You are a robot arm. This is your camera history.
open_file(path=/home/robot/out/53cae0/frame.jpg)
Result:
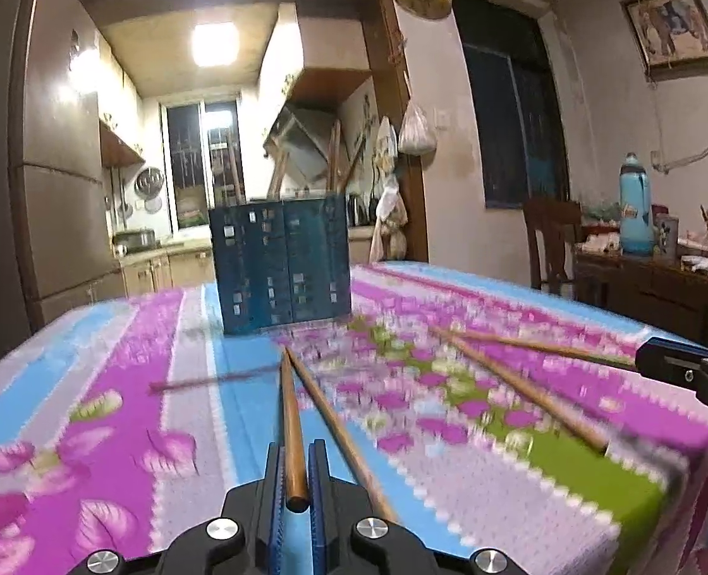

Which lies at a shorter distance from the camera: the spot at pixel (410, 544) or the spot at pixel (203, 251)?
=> the spot at pixel (410, 544)
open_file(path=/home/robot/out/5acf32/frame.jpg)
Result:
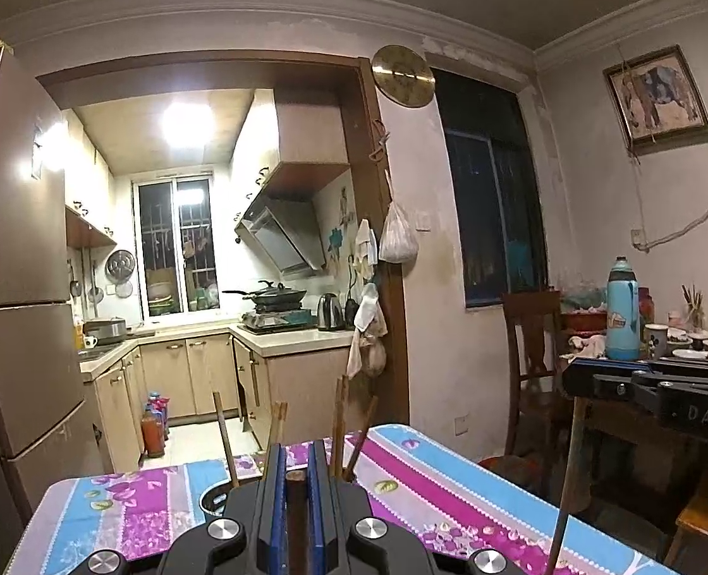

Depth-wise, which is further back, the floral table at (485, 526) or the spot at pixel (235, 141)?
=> the spot at pixel (235, 141)
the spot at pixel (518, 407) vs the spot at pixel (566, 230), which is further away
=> the spot at pixel (566, 230)
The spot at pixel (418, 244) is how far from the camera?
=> approximately 1.728 meters
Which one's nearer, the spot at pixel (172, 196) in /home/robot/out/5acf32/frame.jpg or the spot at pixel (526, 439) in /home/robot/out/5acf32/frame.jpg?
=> the spot at pixel (526, 439) in /home/robot/out/5acf32/frame.jpg
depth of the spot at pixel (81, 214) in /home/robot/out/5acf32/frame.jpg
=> approximately 1.908 meters
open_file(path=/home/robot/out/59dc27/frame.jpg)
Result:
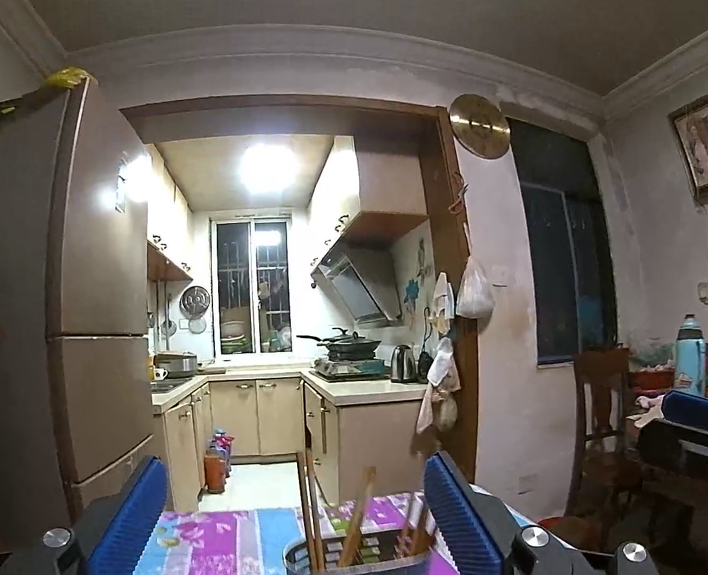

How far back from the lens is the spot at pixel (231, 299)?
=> approximately 3.623 meters
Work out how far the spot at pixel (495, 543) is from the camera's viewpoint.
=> approximately 0.073 meters
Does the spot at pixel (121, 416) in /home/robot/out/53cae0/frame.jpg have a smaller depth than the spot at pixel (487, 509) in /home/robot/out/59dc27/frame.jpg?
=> no
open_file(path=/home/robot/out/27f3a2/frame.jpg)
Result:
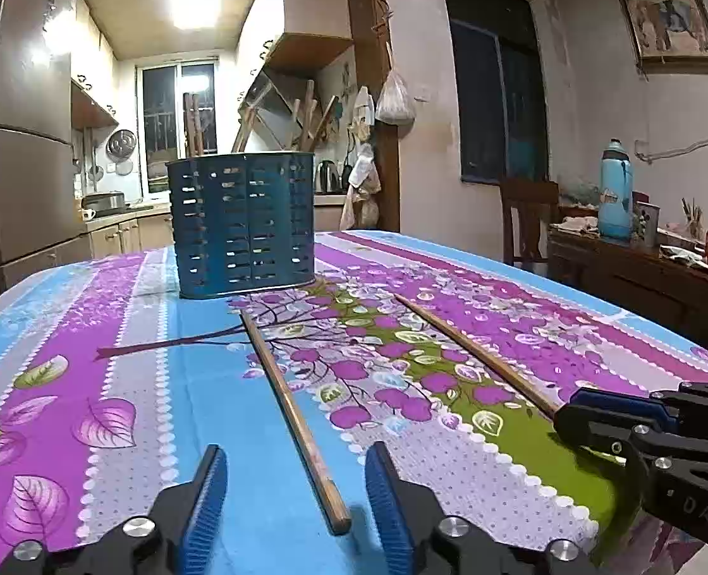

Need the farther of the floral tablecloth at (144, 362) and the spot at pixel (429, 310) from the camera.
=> the spot at pixel (429, 310)
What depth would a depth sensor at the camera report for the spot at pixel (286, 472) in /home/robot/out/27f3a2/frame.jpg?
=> approximately 0.136 meters
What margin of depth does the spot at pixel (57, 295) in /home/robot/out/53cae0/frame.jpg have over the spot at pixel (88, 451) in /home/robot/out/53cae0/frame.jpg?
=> approximately 0.618 meters
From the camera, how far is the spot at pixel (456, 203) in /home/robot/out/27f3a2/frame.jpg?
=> approximately 1.843 meters
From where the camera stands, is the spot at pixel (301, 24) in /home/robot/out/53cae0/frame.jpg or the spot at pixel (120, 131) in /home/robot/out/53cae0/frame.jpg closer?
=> the spot at pixel (301, 24) in /home/robot/out/53cae0/frame.jpg
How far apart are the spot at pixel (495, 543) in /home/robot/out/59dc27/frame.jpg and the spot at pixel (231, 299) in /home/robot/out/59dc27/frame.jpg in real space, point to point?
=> approximately 3.752 meters
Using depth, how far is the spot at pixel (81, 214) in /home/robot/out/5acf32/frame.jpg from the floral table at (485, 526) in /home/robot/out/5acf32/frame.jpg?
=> approximately 2.457 meters
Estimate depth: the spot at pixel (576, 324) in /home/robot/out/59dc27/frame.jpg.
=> approximately 1.909 meters
